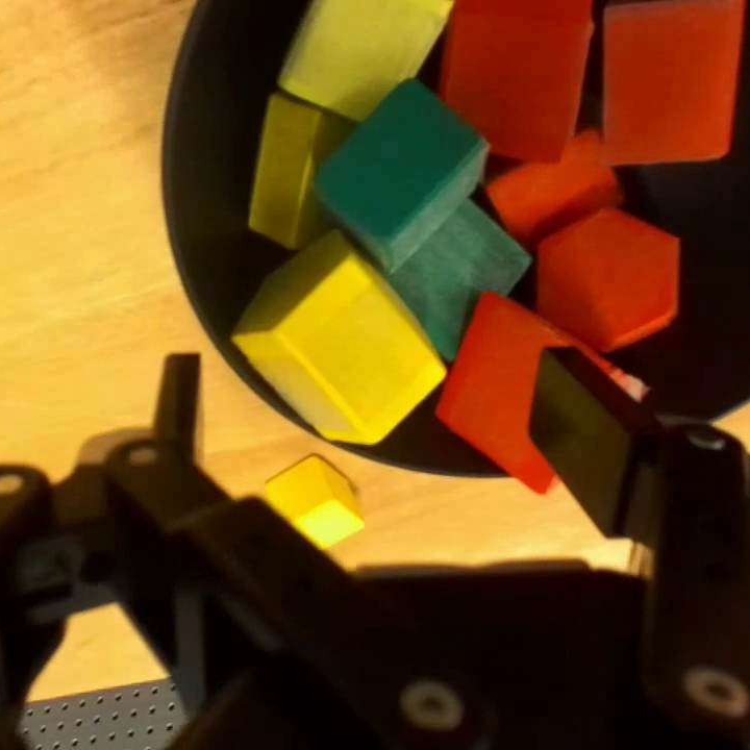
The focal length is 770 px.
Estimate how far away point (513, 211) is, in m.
0.218
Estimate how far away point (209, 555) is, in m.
0.085
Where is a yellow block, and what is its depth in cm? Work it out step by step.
Location: (353, 349)
Edges: (273, 274), (406, 416)
Size in the image = √((406 − 273)² + (416 − 274)²) = 195 px
Actual size ≈ 5.2 cm
Distance from the camera = focal length × actual size / size in the image = 770 × 5.2 / 195 = 20.5 cm
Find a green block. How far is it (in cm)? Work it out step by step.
Location: (400, 168)
Edges: (345, 232), (457, 115)
Size in the image = √((457 − 345)² + (232 − 115)²) = 162 px
Actual size ≈ 3.8 cm
Distance from the camera = focal length × actual size / size in the image = 770 × 3.8 / 162 = 18.1 cm
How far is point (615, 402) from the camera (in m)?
0.131
